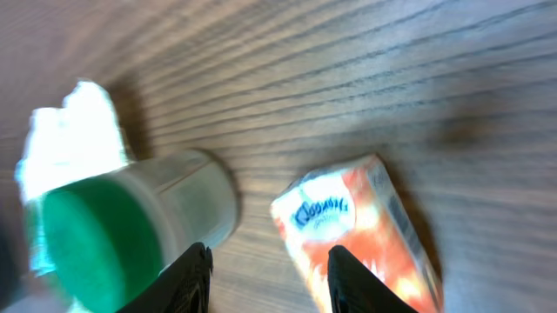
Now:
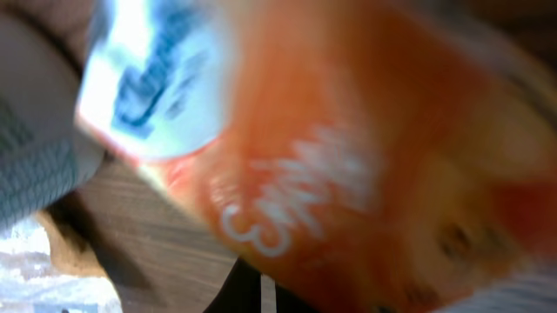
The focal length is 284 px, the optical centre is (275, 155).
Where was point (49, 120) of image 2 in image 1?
[223, 214]
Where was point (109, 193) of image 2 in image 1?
[216, 254]
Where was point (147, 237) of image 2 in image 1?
[232, 287]
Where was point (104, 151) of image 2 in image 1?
[229, 229]
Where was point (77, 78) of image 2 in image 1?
[232, 191]
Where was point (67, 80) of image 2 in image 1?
[230, 193]
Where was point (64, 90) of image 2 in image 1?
[229, 199]
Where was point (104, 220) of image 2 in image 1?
hidden
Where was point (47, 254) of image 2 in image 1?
hidden
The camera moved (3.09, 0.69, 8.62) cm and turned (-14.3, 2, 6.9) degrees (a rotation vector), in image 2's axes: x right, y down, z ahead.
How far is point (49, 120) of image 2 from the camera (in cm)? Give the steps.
Match in image 1: (223, 214)
Lens distortion: small
Without the rotation = (223, 214) rotated by (14.3, -2, -6.9) degrees = (217, 149)
Disparity in x = 217 - 49 = 168 px
Pixels from centre = 217 - 275 = -58 px
Depth = (focal length × move right - pixels from centre × move ahead) / disparity = (284 × 3.09 - (-58) × 8.62) / 168 = (877.56 - (-499.96)) / 168 = 1377.52 / 168 = 8.2 cm
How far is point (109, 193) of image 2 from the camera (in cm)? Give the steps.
Match in image 1: (216, 254)
Lens distortion: small
Without the rotation = (216, 254) rotated by (14.3, -2, -6.9) degrees = (217, 187)
Disparity in x = 217 - 109 = 108 px
Pixels from centre = 217 - 275 = -58 px
Depth = (focal length × move right - pixels from centre × move ahead) / disparity = (284 × 3.09 - (-58) × 8.62) / 108 = (877.56 - (-499.96)) / 108 = 1377.52 / 108 = 12.8 cm
